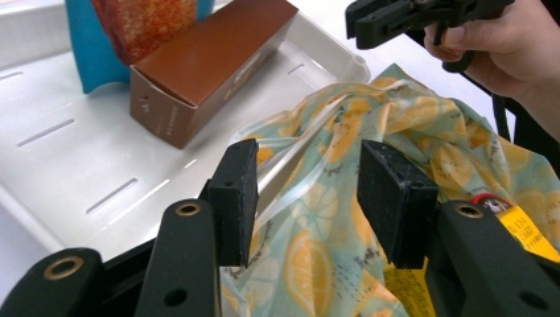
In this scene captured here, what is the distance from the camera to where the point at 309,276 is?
142mm

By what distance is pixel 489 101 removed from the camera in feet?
1.57

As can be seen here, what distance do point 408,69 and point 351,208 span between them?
35.8 centimetres

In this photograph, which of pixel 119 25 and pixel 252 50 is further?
pixel 252 50

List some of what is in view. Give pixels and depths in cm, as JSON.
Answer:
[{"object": "white tray", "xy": [78, 165], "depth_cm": 18.9}]

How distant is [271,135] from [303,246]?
9.1 cm

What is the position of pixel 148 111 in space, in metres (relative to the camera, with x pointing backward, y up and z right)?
(-0.202, 0.033, -0.093)

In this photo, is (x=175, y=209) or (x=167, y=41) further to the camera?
(x=167, y=41)

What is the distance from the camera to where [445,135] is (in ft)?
0.92

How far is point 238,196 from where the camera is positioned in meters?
0.08

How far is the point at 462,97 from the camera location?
452mm

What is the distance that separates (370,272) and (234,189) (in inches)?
4.66

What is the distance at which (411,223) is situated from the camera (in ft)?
0.24

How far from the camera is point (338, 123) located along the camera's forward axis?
217mm

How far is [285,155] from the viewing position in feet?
0.69

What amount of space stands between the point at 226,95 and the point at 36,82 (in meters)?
0.14

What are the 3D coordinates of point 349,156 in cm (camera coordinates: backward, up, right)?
(-18.6, 0.2, 4.5)
